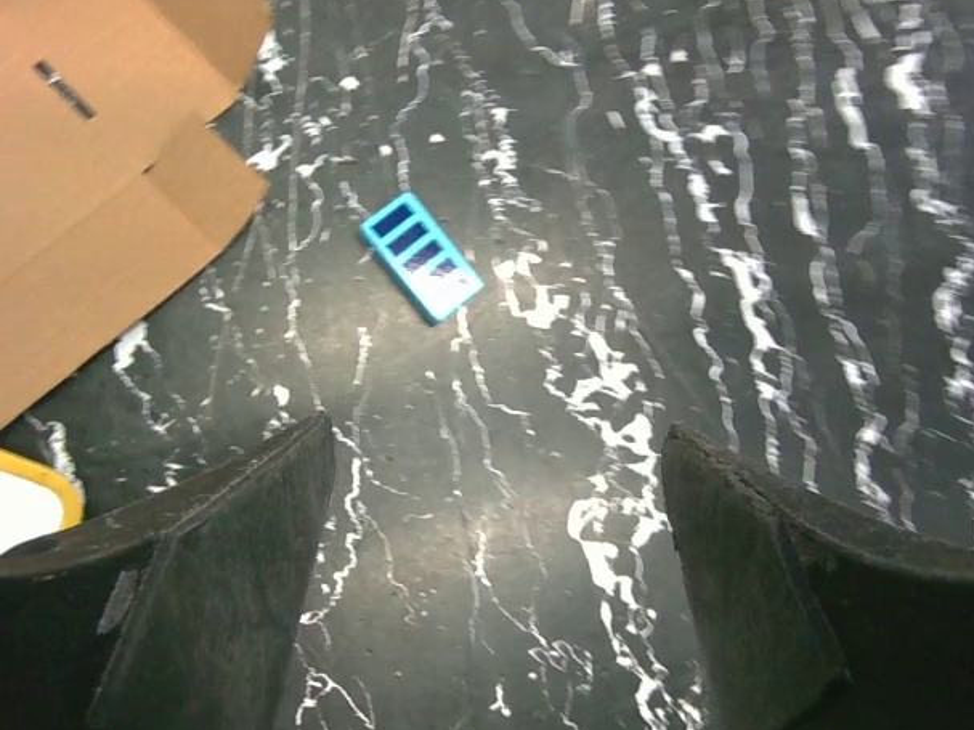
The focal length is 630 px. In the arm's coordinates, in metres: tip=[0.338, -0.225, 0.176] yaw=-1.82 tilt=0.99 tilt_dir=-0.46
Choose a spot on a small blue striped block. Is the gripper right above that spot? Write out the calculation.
Small blue striped block: pixel (414, 249)
Where the gripper would land: (395, 422)
Offset right in the picture ≈ 0.005 m
Offset up in the picture ≈ 0.081 m
Picture right, in the arm's axes = (cos(yaw), sin(yaw)) = (cos(-1.82), sin(-1.82)) = (-0.247, -0.969)
Picture up, in the arm's axes = (-sin(yaw), cos(yaw)) = (0.969, -0.247)
Move = offset right · picture right + offset up · picture up = 0.005 · (-0.247, -0.969) + 0.081 · (0.969, -0.247) = (0.077, -0.025) m
New position = tip + move = (0.338, -0.225) + (0.077, -0.025) = (0.415, -0.250) m
Distance to move = √(0.077² + (-0.025)²) = 0.081 m
Lined up (within 0.02 m)? 0.081 ≥ 0.02, so no
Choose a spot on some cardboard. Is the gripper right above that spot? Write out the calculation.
Cardboard: pixel (122, 196)
Where the gripper would land: (395, 422)
Offset right in the picture ≈ -0.121 m
Offset up in the picture ≈ 0.097 m
Picture right, in the arm's axes = (cos(yaw), sin(yaw)) = (cos(-1.82), sin(-1.82)) = (-0.247, -0.969)
Picture up, in the arm's axes = (-sin(yaw), cos(yaw)) = (0.969, -0.247)
Move = offset right · picture right + offset up · picture up = -0.121 · (-0.247, -0.969) + 0.097 · (0.969, -0.247) = (0.124, 0.093) m
New position = tip + move = (0.338, -0.225) + (0.124, 0.093) = (0.462, -0.132) m
Distance to move = √(0.124² + 0.093²) = 0.155 m
Lined up (within 0.02 m)? 0.155 ≥ 0.02, so no
